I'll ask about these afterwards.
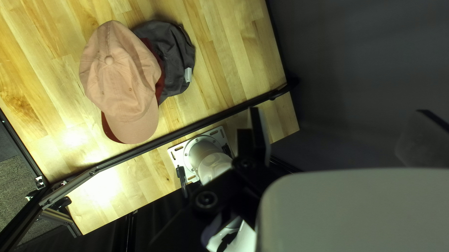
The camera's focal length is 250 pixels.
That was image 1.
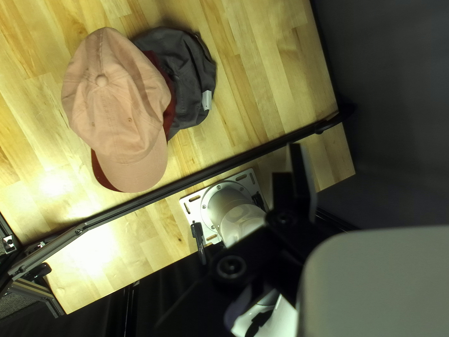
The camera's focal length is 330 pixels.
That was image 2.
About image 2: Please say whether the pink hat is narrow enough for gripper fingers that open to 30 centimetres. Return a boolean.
True
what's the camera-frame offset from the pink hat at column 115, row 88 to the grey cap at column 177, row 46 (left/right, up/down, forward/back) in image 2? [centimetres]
7.7 centimetres to the right, 10.1 centimetres up, 9.1 centimetres forward.
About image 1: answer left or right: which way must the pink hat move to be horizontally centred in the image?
Right.
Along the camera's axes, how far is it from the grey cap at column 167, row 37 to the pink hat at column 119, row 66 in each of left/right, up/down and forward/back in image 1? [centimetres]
8.0 centimetres to the left, 9.6 centimetres down, 9.3 centimetres back.
